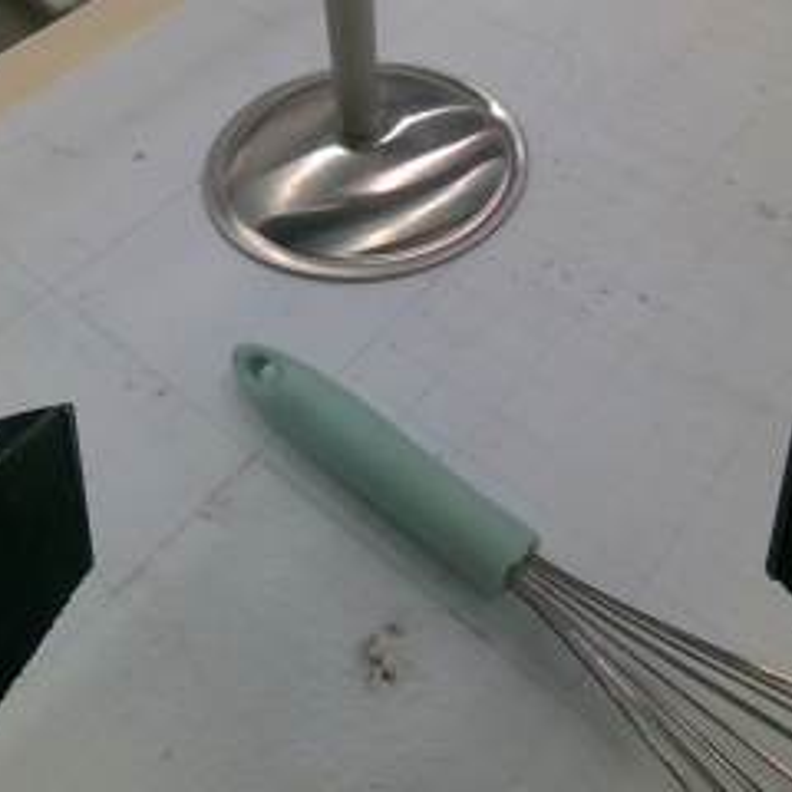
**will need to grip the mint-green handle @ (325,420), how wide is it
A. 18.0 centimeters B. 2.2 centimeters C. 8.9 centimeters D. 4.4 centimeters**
B

